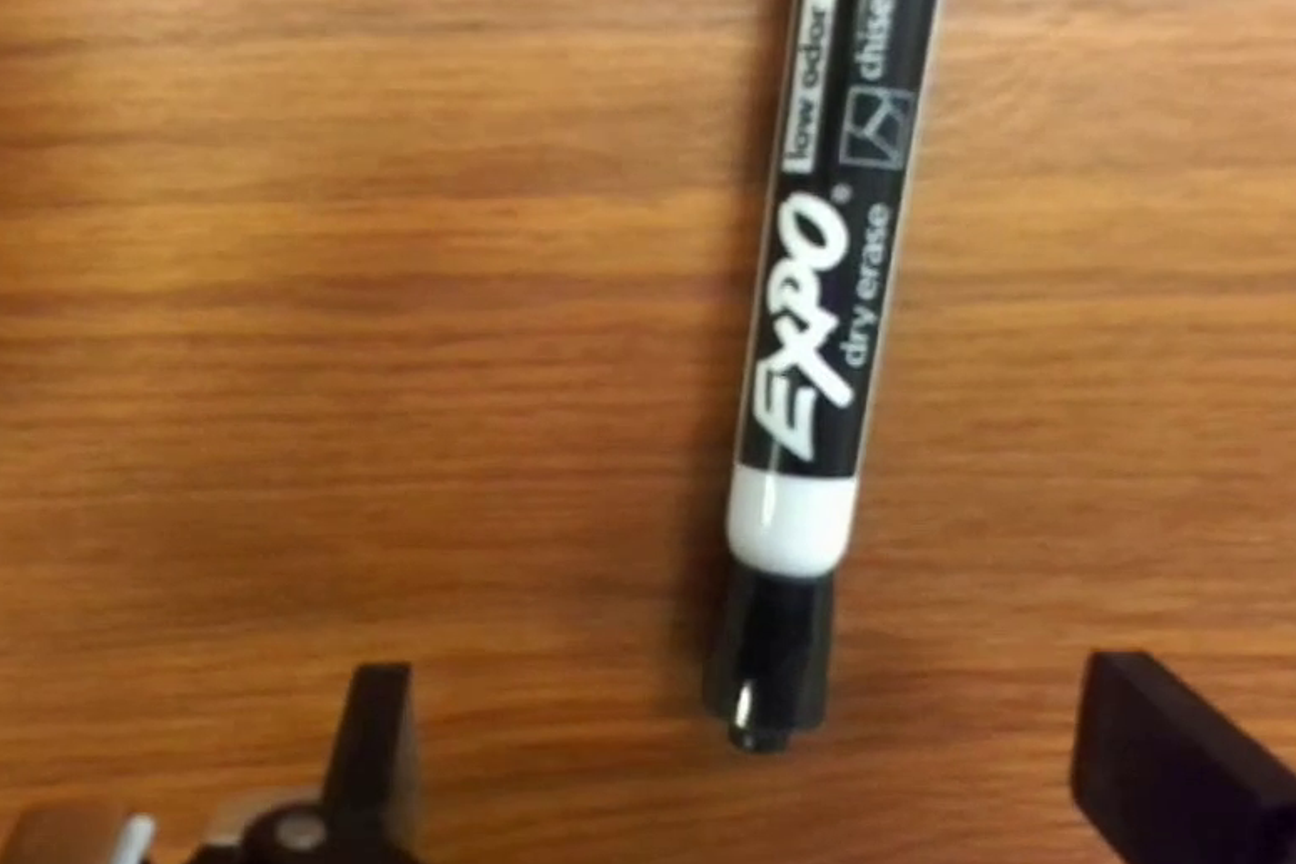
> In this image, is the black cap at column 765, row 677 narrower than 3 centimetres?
yes
